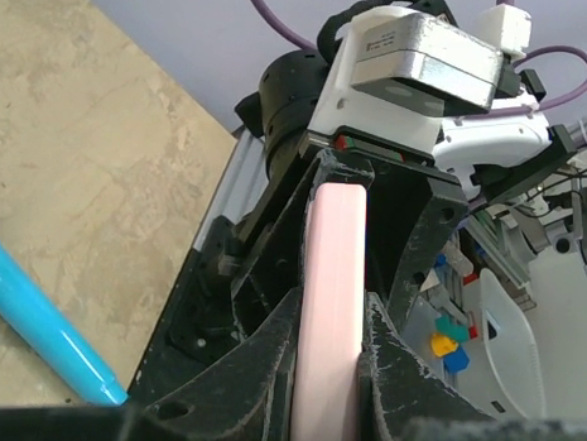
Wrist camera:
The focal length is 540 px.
Determine the distance from pixel x=57, y=143 to pixel x=423, y=28. [cm] Number only.
51.4

Camera-to-pixel x=462, y=287 range, in cm? Number only.
123.0

distance camera pixel x=420, y=108
[cm] Number only.
21.0

Do you think pixel x=475, y=173 or pixel x=264, y=259 is closer to the camera?
pixel x=264, y=259

Tell me if pixel x=423, y=28 is farther away than pixel x=57, y=143.
No.

Kindly provide the distance between pixel x=420, y=108 and pixel x=264, y=259. [cm] Number only.
9.3

Estimate the distance that separates pixel x=462, y=287 and pixel x=280, y=308. [cm] Number only.
118.5

